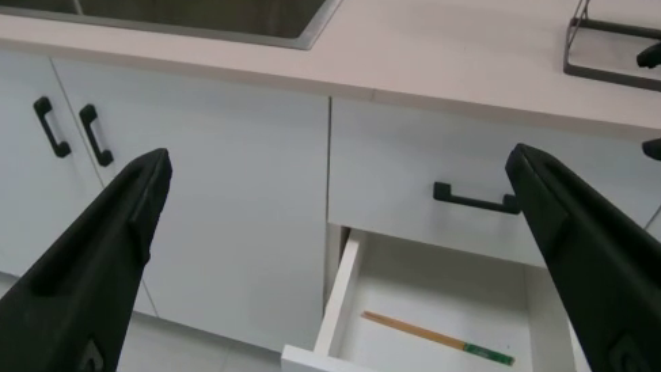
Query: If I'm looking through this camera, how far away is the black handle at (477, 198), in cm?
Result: roughly 56.0 cm
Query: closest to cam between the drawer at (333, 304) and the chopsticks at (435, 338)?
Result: the drawer
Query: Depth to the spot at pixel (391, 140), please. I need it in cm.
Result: roughly 53.4 cm
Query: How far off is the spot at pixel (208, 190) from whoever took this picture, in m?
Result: roughly 0.664 m
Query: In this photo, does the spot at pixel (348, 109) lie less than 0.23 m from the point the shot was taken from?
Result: no
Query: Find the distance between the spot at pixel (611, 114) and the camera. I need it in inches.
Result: roughly 17.9 in
